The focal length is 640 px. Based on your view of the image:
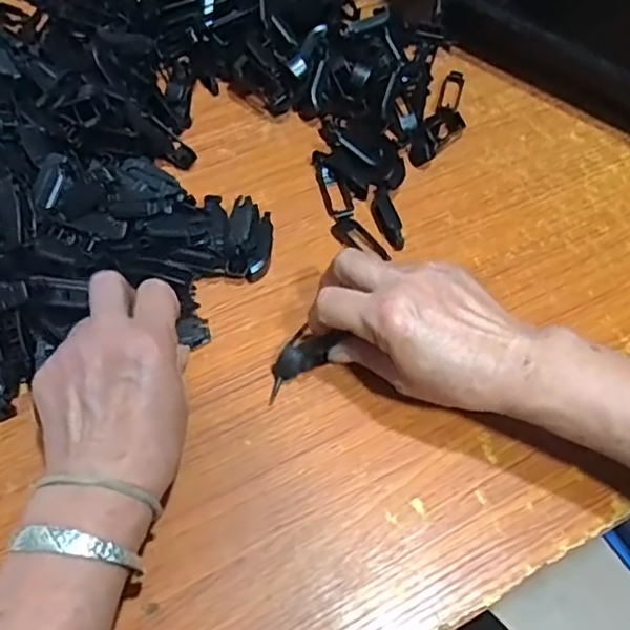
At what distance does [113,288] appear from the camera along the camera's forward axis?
36.3 centimetres

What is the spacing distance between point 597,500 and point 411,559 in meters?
0.120

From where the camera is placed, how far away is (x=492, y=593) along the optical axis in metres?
0.350

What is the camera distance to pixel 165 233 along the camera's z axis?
1.419ft

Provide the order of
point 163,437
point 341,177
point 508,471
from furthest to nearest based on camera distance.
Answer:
point 341,177 > point 508,471 > point 163,437

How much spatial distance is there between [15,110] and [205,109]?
150mm

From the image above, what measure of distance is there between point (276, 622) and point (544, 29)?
493 millimetres

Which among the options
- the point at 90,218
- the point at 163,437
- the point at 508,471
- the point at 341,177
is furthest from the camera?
the point at 341,177

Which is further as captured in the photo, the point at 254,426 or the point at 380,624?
the point at 254,426

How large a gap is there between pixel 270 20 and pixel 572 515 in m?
0.448

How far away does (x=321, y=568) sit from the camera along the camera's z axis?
1.155 feet

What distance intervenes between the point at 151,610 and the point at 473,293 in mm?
246

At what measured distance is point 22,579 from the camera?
0.277m

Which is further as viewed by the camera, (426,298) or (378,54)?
(378,54)

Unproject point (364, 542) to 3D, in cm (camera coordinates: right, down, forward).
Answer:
(2.8, 12.9, 36.1)

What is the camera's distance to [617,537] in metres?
0.916

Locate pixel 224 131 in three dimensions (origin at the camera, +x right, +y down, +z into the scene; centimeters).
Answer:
(-7.6, -15.2, 53.0)

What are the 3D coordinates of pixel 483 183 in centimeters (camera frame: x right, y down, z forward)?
(13.6, -10.6, 51.2)

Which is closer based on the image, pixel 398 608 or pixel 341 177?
pixel 398 608

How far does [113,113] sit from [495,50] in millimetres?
339

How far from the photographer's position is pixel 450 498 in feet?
1.234

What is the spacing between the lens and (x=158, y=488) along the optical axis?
0.319 m

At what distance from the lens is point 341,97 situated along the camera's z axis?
538 millimetres
